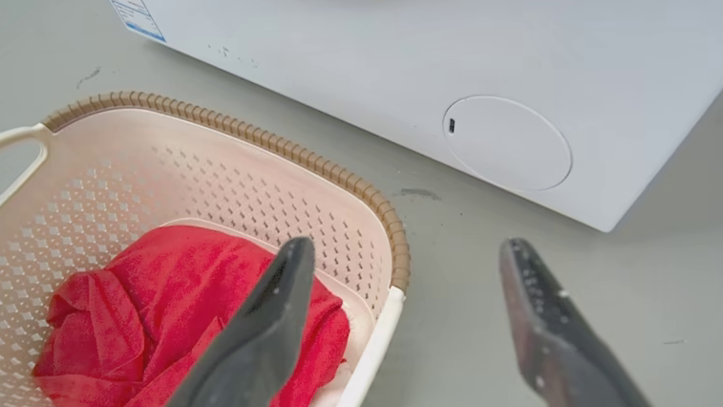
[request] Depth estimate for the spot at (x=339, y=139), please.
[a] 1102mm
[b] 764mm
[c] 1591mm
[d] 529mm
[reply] d
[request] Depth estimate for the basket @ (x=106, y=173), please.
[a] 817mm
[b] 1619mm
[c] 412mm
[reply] c
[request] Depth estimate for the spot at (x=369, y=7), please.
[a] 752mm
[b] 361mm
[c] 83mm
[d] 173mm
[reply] b
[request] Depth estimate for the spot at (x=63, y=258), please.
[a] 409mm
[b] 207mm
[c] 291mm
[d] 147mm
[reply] a
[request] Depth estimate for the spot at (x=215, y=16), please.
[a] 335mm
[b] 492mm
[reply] b
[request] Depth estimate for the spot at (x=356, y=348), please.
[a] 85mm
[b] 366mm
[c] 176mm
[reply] b
